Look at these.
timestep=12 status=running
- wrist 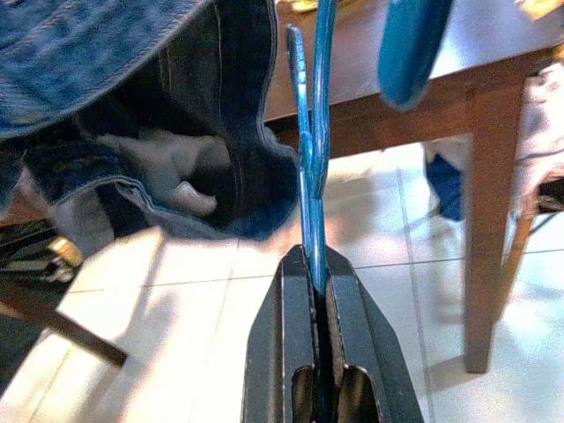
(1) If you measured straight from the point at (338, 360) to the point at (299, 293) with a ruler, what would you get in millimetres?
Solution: 17 millimetres
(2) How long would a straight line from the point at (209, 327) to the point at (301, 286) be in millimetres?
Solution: 998 millimetres
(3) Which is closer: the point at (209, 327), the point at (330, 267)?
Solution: The point at (330, 267)
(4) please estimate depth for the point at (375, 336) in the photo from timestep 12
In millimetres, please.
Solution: 72 millimetres
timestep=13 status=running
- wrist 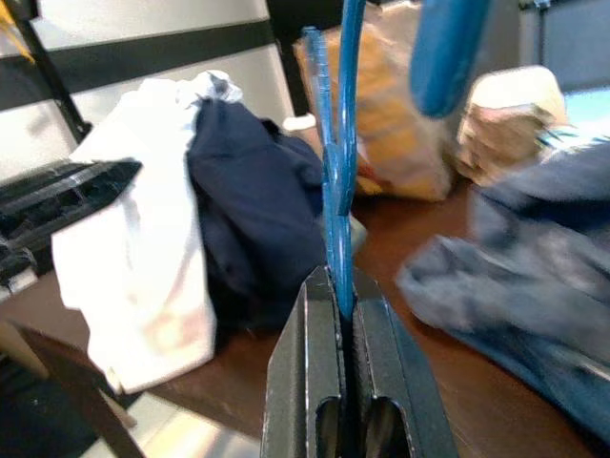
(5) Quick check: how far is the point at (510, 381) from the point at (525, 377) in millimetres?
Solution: 13 millimetres
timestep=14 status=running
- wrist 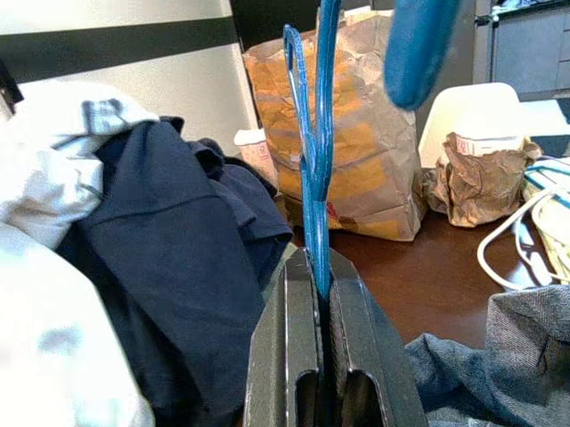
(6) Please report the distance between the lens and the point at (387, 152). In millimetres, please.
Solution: 414 millimetres
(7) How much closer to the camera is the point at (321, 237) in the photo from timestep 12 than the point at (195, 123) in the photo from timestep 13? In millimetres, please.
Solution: 353 millimetres
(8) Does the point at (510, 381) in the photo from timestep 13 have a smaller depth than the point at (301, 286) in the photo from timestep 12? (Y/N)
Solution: N
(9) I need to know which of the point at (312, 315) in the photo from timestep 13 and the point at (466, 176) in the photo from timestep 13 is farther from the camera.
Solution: The point at (466, 176) in the photo from timestep 13
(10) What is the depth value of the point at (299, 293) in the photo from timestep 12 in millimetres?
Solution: 80 millimetres
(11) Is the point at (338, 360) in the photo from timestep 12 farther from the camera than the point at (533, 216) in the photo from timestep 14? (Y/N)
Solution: N
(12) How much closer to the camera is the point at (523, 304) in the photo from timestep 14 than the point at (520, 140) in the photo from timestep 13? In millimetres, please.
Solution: 360 millimetres
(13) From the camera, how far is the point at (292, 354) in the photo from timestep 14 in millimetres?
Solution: 67 millimetres
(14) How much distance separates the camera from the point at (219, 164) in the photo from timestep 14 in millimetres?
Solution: 402 millimetres
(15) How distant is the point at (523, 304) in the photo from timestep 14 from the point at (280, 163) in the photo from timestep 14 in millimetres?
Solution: 336 millimetres
